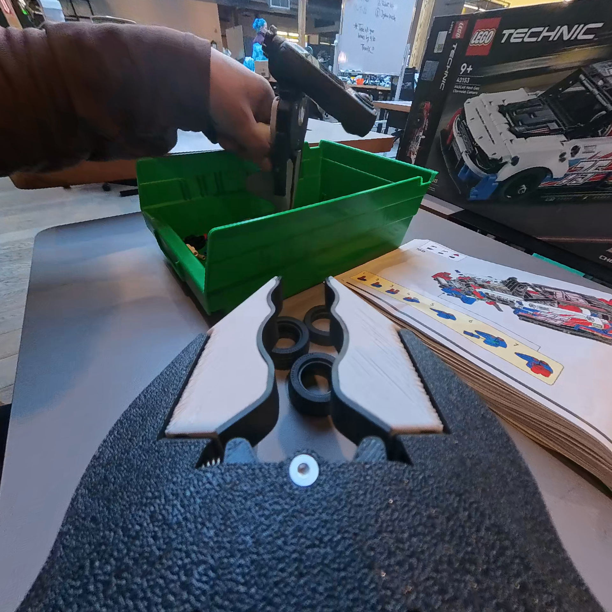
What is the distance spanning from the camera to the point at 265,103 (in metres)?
0.279

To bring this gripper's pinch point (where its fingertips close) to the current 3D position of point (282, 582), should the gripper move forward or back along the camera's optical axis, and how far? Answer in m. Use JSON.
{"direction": "back", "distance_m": 0.114}

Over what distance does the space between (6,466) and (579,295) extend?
476 mm

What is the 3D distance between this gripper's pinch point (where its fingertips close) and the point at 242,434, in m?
0.100

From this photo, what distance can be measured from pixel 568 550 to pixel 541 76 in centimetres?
53.2

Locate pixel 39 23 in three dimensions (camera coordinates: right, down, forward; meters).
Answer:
(-3.325, -3.516, 3.198)

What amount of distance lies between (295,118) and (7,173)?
0.288 metres

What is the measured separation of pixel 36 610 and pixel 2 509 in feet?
0.571

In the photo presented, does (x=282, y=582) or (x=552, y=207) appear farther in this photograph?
(x=552, y=207)

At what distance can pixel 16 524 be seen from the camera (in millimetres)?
136

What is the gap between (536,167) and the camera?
389 millimetres

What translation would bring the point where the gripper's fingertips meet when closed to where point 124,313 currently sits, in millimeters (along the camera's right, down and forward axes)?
(-178, 22, 100)

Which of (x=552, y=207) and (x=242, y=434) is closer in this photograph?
(x=242, y=434)

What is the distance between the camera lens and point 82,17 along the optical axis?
11.673ft

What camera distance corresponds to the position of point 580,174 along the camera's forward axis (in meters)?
0.352

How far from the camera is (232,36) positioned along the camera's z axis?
4.491 metres

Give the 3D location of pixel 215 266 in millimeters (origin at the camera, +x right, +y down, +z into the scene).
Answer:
(-68, -30, 191)

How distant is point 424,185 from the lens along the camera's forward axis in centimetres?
30.2

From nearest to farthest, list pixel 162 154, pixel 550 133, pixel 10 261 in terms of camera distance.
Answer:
pixel 162 154 < pixel 550 133 < pixel 10 261

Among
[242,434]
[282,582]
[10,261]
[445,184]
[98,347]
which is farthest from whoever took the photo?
[10,261]

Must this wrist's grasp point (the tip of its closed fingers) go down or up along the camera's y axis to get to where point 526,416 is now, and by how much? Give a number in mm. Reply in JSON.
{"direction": "down", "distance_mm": 90}

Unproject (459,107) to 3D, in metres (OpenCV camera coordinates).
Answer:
(0.270, -0.348, 0.451)

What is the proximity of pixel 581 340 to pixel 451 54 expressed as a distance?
506 mm

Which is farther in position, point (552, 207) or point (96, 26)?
point (552, 207)

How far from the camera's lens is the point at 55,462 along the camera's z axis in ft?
0.517

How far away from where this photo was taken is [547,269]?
0.346 meters

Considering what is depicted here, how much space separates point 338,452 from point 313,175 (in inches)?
16.17
